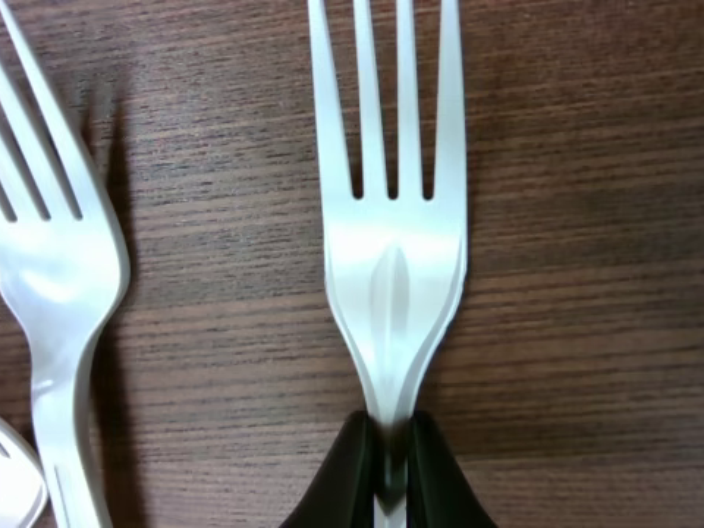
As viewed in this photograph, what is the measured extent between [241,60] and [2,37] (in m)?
0.048

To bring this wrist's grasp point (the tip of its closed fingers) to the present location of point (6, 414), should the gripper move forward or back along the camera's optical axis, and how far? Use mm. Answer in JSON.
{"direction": "forward", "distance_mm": 21}

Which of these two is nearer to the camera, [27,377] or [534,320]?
[534,320]

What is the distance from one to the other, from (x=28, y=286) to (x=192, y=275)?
34 millimetres

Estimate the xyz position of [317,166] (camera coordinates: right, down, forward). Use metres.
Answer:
(-0.006, -0.019, 0.093)

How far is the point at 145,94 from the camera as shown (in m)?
0.096

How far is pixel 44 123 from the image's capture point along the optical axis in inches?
3.97

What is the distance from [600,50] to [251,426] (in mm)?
101

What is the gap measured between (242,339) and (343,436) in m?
0.033

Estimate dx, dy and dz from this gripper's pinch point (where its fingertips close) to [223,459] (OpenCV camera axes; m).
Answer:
(-0.036, 0.009, 0.013)

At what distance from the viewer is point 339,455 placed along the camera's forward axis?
7.4 centimetres

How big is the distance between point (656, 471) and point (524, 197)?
0.064 meters

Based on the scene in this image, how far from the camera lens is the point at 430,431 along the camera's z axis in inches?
3.19

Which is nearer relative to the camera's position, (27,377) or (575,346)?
(575,346)

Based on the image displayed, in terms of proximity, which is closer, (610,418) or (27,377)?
(610,418)

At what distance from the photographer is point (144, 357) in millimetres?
107

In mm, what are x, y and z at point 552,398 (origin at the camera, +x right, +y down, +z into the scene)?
(41, 27, 93)

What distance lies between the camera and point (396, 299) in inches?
3.61

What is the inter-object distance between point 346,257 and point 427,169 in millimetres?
23

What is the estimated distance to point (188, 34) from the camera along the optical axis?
92mm

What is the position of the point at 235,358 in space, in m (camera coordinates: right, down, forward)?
(-0.024, 0.020, 0.103)

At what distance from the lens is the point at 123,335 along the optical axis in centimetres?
10.6

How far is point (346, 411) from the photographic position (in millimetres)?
101

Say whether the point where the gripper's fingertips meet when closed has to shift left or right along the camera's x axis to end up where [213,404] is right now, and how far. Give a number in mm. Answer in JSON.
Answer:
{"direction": "left", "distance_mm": 38}

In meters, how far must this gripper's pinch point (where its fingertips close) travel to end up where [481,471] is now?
0.022
